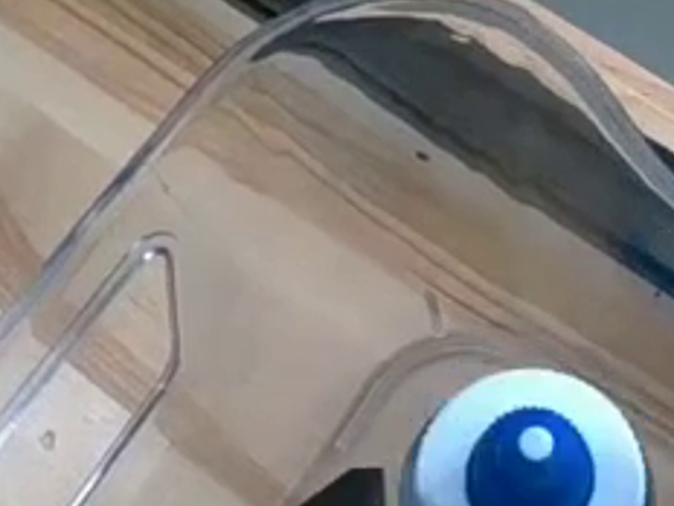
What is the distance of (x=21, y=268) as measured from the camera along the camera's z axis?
24.1cm

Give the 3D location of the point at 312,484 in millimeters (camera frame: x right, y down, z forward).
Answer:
(-5, 51, 208)

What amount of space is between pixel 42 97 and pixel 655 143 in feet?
0.51

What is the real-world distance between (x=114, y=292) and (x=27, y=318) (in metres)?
0.02

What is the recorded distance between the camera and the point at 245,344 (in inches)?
8.79

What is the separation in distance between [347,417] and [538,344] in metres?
0.05

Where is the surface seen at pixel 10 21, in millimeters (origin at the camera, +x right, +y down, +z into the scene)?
(-84, -59, 269)

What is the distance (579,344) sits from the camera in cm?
20.8

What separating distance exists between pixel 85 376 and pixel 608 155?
0.435ft

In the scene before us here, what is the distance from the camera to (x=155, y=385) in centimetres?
22.4

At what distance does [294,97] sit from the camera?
24.5 cm

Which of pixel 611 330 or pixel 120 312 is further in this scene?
pixel 120 312

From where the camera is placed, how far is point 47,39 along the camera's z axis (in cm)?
26.4

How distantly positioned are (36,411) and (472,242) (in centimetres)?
10.8

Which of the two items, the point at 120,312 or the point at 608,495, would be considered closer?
the point at 608,495

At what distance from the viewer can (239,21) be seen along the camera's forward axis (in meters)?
0.26

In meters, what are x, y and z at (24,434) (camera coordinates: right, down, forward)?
(-0.070, 0.042, 0.225)

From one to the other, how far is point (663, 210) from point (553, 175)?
28 mm

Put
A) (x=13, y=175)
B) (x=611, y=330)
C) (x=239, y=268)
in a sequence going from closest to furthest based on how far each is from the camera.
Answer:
(x=611, y=330)
(x=239, y=268)
(x=13, y=175)

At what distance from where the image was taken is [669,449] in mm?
196

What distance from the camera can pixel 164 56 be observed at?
10.09 inches

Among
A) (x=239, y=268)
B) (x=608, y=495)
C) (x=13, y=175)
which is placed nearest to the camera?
(x=608, y=495)

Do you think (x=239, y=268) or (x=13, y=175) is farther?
(x=13, y=175)
